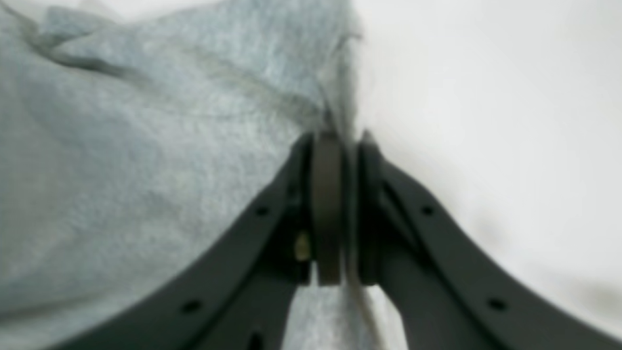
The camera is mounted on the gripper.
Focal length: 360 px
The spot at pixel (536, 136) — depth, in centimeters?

It's about 14.7 centimeters away.

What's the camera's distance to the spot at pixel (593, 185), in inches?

Depth: 5.5 inches.

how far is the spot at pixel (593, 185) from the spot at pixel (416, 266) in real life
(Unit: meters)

Close to 0.117 meters.

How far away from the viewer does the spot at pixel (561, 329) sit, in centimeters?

Looks like 5.0 centimeters.

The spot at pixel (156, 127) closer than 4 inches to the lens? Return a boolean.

False

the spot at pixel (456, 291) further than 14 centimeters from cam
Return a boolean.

False

